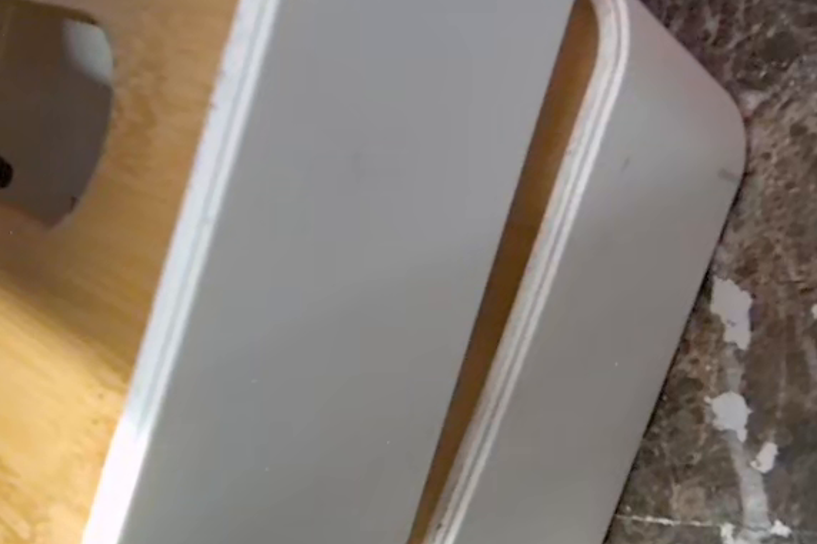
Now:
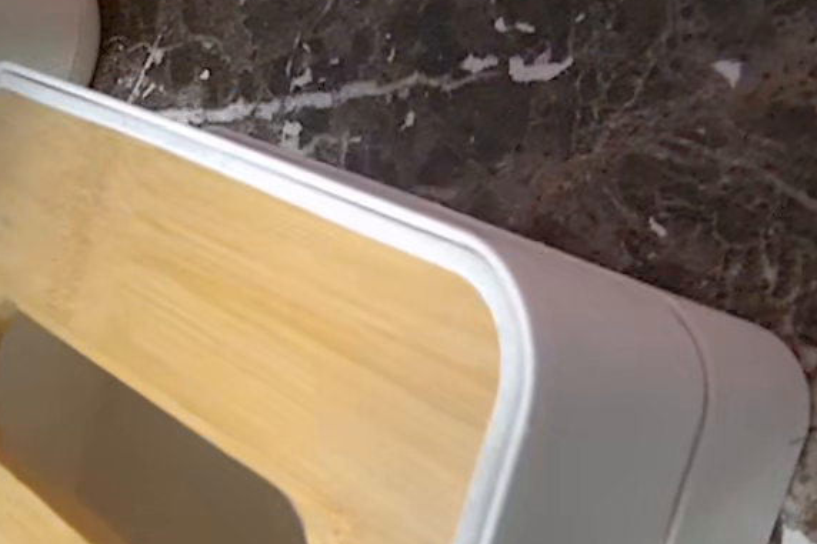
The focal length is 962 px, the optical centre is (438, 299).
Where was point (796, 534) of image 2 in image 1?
[727, 283]
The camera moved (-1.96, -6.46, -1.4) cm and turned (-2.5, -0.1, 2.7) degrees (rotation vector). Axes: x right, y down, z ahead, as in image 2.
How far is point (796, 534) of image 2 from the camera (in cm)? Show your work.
Same point in image 1: (727, 283)
Lens distortion: small, but non-square pixels can throw off triangulation
Depth by eye ≈ 21.8 cm
